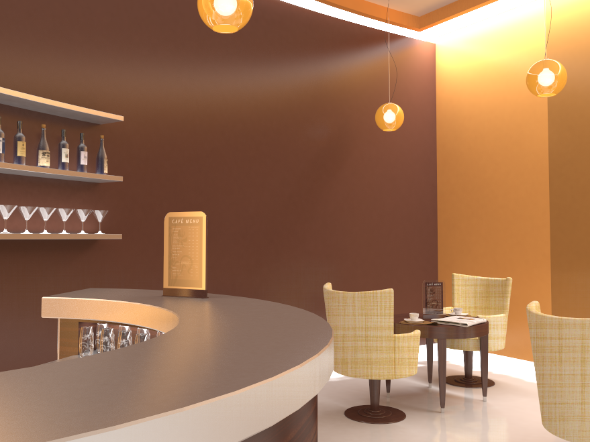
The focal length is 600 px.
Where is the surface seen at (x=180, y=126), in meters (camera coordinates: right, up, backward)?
(-0.99, 0.82, -5.12)

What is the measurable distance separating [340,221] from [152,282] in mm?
2374

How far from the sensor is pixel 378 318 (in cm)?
435

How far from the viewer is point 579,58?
584 cm

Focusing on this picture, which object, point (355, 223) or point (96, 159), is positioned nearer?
point (96, 159)

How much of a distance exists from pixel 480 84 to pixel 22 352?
547 centimetres

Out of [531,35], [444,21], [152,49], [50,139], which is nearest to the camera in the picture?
[50,139]

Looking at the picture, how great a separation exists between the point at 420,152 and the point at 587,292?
246 cm

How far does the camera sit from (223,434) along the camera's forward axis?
3.62 feet

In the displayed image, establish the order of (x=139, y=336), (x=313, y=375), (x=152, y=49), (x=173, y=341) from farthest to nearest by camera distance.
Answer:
(x=152, y=49) → (x=139, y=336) → (x=173, y=341) → (x=313, y=375)

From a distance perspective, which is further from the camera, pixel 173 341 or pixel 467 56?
pixel 467 56

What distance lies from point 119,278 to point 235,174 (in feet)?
5.09

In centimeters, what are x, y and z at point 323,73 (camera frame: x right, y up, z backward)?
(31, 159, -638)

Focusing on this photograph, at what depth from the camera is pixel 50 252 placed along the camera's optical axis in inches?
161

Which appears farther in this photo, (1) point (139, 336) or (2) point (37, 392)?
(1) point (139, 336)

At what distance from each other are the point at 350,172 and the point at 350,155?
18 centimetres

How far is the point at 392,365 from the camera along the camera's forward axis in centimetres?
439

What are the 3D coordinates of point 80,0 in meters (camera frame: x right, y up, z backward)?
(-1.58, 1.63, -4.32)

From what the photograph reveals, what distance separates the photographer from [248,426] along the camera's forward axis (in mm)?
1164

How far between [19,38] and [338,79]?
352 cm

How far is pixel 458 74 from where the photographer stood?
7.11 meters

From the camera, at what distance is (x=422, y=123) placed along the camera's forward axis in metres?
7.26

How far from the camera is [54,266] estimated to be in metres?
4.12
